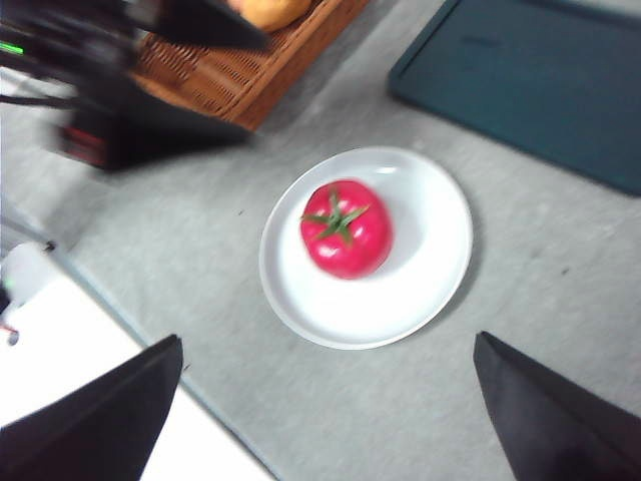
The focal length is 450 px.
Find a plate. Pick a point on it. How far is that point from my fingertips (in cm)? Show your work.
Where the fingertips would meet: pixel (332, 347), depth ≈ 12.3 cm
Plate: pixel (421, 272), depth ≈ 37.5 cm
Ahead = object depth - fingertip depth = 37.5 - 12.3 = 25.2 cm
Right of the fingertips ≈ 7.6 cm
Down from the fingertips ≈ -0.2 cm
Total distance = sqrt(ahead^2 + right^2 + down^2) = sqrt(25.2^2 + 7.6^2 + (-0.2)^2) = 26.3 cm
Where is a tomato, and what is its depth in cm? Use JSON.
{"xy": [346, 228], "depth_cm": 34.3}
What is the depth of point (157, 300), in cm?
45.2
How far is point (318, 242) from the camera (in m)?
0.346
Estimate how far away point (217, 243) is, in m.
0.457
